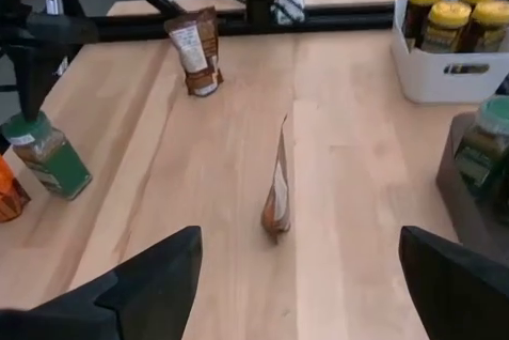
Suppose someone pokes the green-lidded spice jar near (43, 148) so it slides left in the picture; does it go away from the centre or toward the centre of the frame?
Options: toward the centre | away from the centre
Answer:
away from the centre
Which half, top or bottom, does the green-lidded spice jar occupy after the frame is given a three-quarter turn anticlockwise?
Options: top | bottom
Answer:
top
